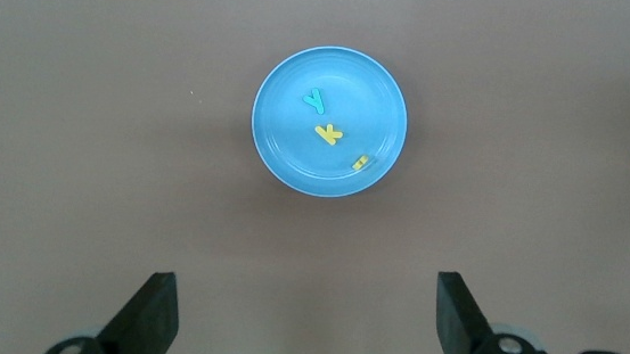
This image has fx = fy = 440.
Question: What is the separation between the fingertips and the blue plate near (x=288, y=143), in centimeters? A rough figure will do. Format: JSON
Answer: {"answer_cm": 42}

